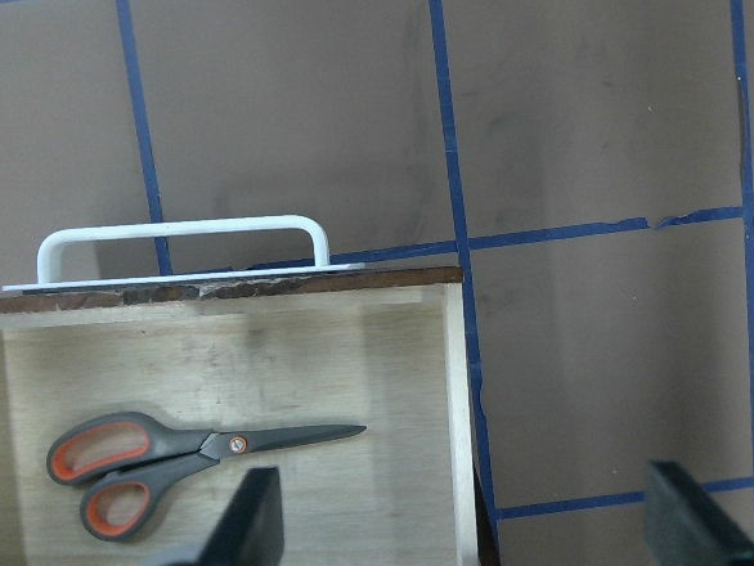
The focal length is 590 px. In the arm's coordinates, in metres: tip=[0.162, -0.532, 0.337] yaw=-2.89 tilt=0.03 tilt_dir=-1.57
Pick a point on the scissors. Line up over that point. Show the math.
Scissors: pixel (112, 444)
Going straight down, the gripper lands at: (431, 324)
Error right in the image ≈ -0.205 m
Error up in the image ≈ -0.070 m
Image right, in the arm's axes = (cos(yaw), sin(yaw)) = (cos(-2.89), sin(-2.89)) = (-0.969, -0.249)
Image up, in the arm's axes = (-sin(yaw), cos(yaw)) = (0.249, -0.969)
Move = error right × image right + error up × image up = -0.205 × (-0.969, -0.249) + (-0.070) × (0.249, -0.969) = (0.181, 0.119) m
Target = tip + move = (0.162, -0.532) + (0.181, 0.119) = (0.343, -0.413) m
Distance to move = √(0.181² + 0.119²) = 0.217 m
Lined up to begin with (within 0.02 m)? 0.217 ≥ 0.02, so no
